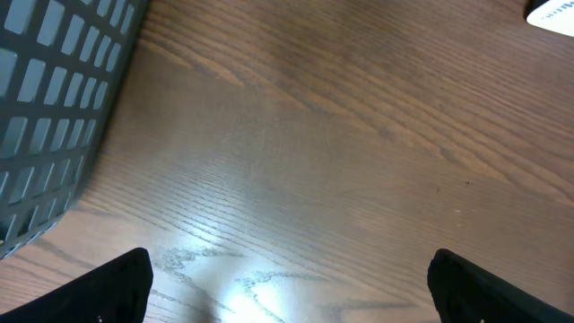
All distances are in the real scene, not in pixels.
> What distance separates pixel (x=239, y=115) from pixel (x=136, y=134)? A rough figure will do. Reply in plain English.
Pixel (x=239, y=115) and pixel (x=136, y=134) are 115 mm apart.
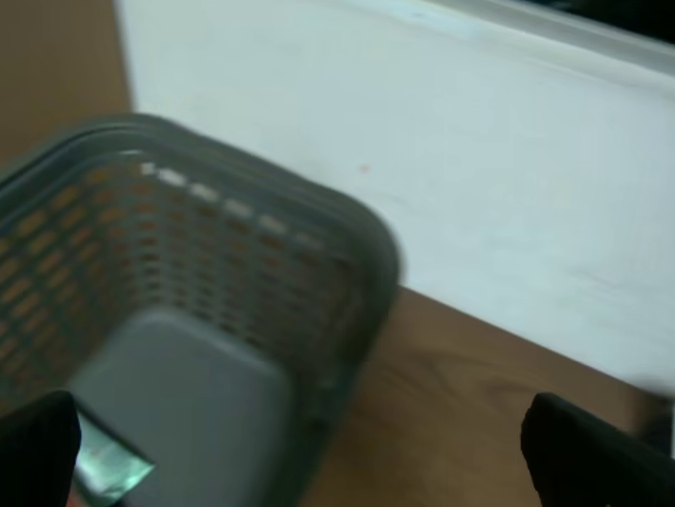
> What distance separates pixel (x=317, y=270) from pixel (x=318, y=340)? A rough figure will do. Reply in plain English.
Pixel (x=317, y=270) and pixel (x=318, y=340) are 81 mm apart.
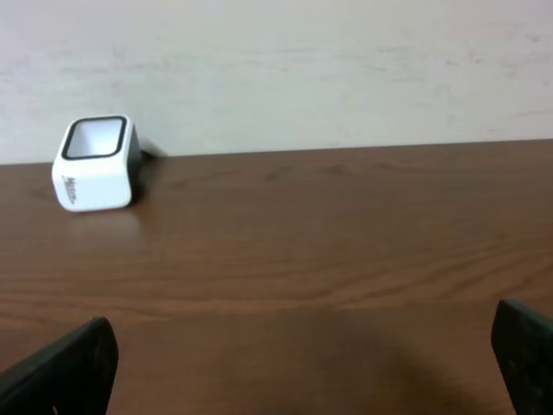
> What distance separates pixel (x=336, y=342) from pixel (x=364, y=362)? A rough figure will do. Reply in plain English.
Pixel (x=336, y=342) and pixel (x=364, y=362) are 26 mm apart.
